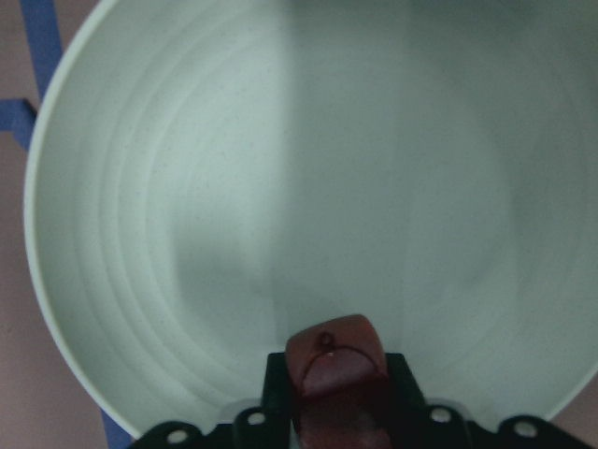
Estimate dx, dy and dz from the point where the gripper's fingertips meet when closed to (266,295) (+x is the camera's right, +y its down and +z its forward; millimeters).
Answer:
(-25, -32, 1)

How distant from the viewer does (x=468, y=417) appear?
12.5 centimetres

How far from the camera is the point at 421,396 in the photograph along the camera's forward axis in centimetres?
12.3

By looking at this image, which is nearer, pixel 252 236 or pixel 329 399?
pixel 329 399

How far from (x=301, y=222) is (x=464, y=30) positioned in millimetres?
81

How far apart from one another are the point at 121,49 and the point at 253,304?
95mm

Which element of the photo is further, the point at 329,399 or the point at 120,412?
the point at 120,412

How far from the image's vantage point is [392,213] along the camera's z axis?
0.512 ft

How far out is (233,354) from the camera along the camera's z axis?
167 millimetres

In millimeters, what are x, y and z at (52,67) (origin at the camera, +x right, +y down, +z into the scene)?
(-78, -50, 136)

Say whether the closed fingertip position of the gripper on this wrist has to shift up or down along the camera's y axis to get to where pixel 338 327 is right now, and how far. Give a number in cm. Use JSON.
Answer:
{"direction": "up", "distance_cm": 2.4}

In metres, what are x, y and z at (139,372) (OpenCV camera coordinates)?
(-0.058, 0.053, 0.156)

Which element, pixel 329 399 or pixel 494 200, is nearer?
pixel 329 399

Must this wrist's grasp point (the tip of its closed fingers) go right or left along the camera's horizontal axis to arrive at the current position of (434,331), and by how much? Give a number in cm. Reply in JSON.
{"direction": "right", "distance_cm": 4.0}

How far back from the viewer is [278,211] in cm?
15.2

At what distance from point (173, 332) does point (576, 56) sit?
0.533ft

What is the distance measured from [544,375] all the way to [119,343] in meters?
0.158

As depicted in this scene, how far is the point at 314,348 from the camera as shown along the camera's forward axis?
0.448ft

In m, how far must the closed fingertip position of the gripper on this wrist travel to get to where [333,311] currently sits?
0.026

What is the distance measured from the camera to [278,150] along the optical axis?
14.5cm

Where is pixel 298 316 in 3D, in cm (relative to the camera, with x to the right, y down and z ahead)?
(-0.1, 3.5, 16.5)

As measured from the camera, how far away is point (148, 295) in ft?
0.502

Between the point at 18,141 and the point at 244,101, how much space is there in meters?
0.075

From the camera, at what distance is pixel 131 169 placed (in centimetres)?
13.9

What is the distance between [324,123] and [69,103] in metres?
0.076
